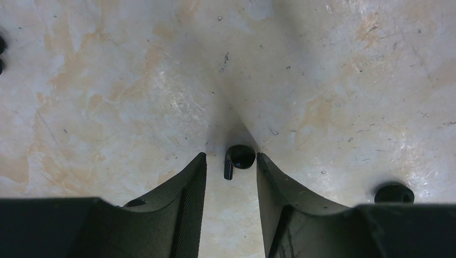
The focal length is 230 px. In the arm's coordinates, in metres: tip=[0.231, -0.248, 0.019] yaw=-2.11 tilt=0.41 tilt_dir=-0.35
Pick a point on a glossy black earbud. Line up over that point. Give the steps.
Glossy black earbud: at (239, 157)
Spot straight below the gripper: (231, 158)
Error right in the picture ~ 0.005 m
Error up in the picture ~ 0.001 m
Picture right, in the arm's axes = (cos(yaw), sin(yaw)) = (cos(-2.11), sin(-2.11)) = (-0.513, -0.858)
Picture up, in the arm's axes = (-sin(yaw), cos(yaw)) = (0.858, -0.513)
Move = error right * picture right + error up * picture up = 0.005 * (-0.513, -0.858) + 0.001 * (0.858, -0.513) = (-0.002, -0.005) m
Target = tip + move = (0.231, -0.248) + (-0.002, -0.005) = (0.229, -0.253) m
Distance to move = sqrt((-0.002)**2 + (-0.005)**2) = 0.005 m
Lined up before moving (within 0.02 m)? 0.005 < 0.02, so yes
